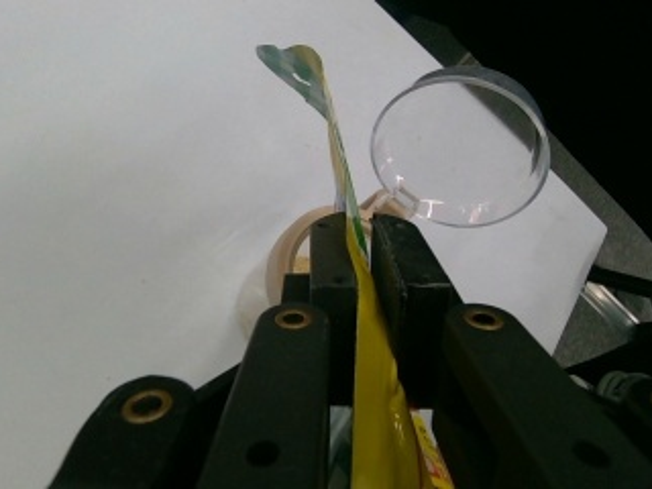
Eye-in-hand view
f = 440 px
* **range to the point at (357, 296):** 8.5 cm.
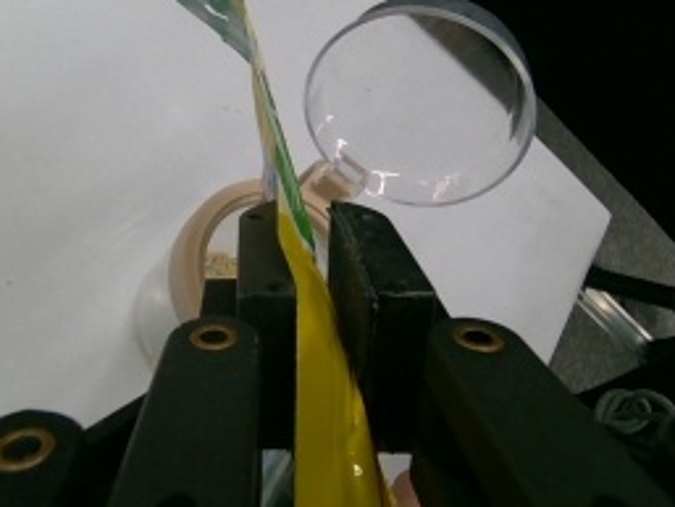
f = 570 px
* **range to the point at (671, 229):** 130.8 cm.
